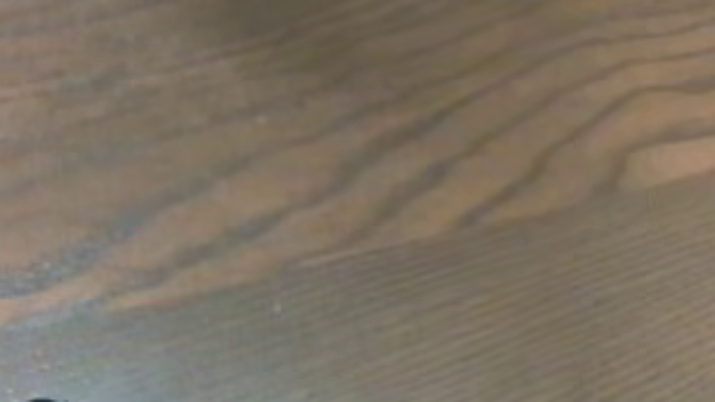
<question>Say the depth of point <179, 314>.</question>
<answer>about 28.7 centimeters</answer>
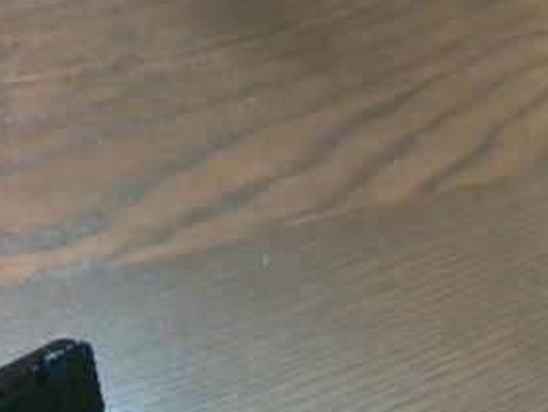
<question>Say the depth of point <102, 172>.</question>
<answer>about 29.8 centimeters</answer>
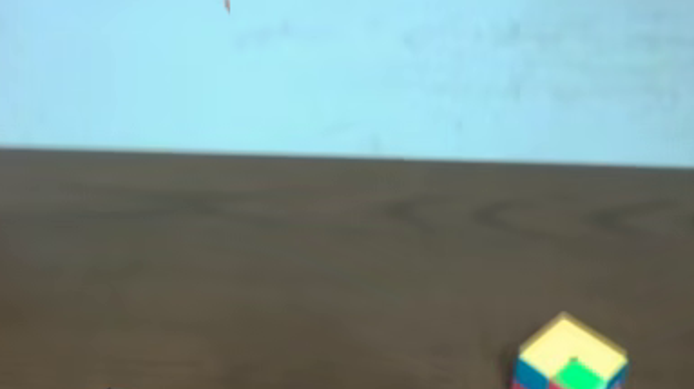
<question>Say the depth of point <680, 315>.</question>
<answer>about 43.5 centimeters</answer>
